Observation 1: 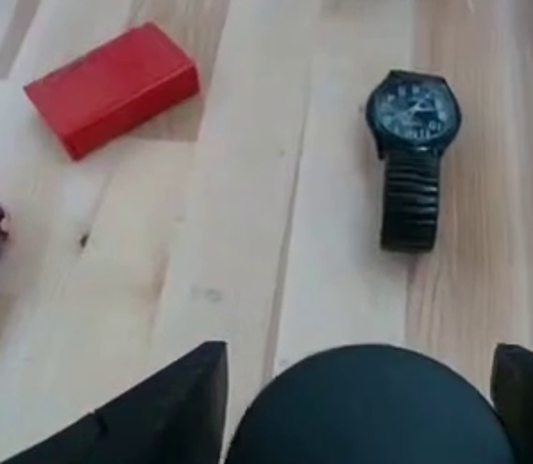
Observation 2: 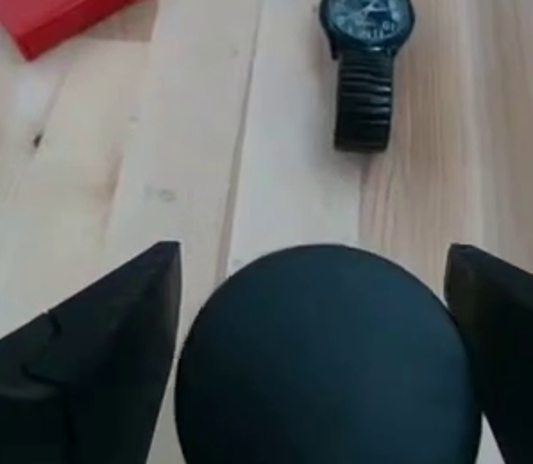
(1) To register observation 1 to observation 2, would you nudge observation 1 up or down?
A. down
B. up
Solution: B.
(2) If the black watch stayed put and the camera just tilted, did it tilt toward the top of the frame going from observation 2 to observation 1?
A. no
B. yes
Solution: B.
